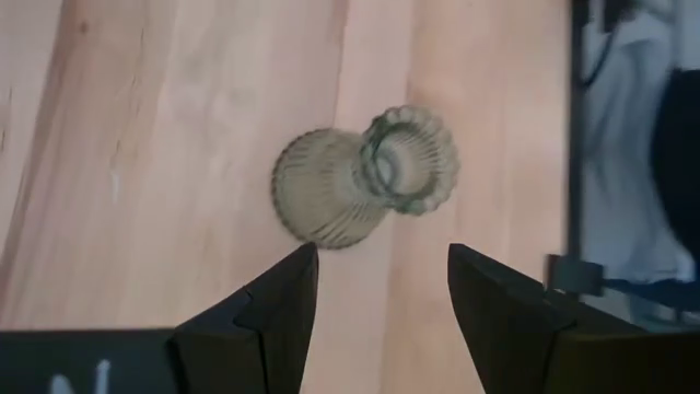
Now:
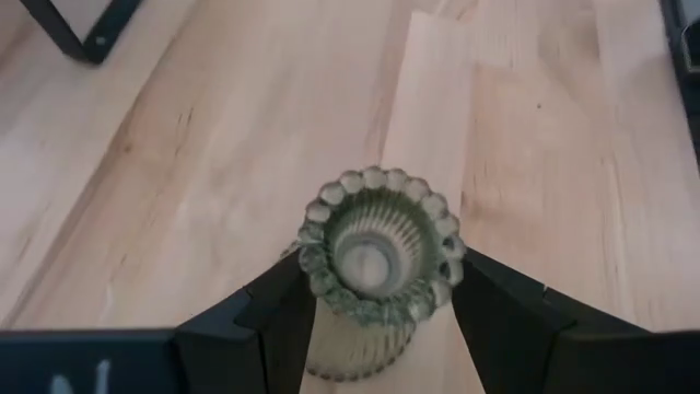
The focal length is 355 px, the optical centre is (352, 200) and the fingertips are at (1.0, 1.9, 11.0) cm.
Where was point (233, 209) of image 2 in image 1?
[214, 99]
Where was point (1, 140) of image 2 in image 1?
out of view
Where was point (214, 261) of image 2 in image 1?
[207, 146]
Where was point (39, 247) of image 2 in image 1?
[23, 139]
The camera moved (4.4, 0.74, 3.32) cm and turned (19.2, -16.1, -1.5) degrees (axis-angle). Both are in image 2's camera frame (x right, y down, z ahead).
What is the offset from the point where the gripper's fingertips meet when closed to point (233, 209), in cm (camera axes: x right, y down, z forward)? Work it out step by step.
Match in image 1: (214, 99)
Lens distortion: small
With the camera's turn undone = (214, 99) rotated by (-19.2, 16.1, 1.5) degrees = (325, 222)
Parallax in x = 325 - 233 = 92 px
Pixels from centre = 325 - 352 = -27 px
Depth = (focal length * move right - pixels from centre * move ahead) / parallax = (355 * 4.4 - (-27) * 3.32) / 92 = (1562 - (-89.64)) / 92 = 1651.64 / 92 = 18.0 cm
Right of the camera = (x - centre x) * depth / focal length = (233 - 352) * 18.0 / 355 = -6.0 cm
Down from the camera = (y - centre y) * depth / focal length = (209 - 200) * 18.0 / 355 = 0.5 cm
Offset = (right, down, depth) - fingertips = (-6.0, 0.5, 18.0) - (1.0, 1.9, 11.0) = (-7.0, -1.4, 7.0) cm
If I closed now, would that point be between the fingertips? no
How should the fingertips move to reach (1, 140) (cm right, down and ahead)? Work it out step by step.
Match in image 1: out of view, so can't triangulate
Depth ~ 17.5 cm
Right of the camera ~ -17.5 cm
Down from the camera ~ -3.0 cm
Offset = (right, down, depth) - fingertips = (-17.5, -3.0, 17.5) - (1.0, 1.9, 11.0) = (-18.5, -4.9, 6.5) cm
If I closed now, would that point be between the fingertips? no
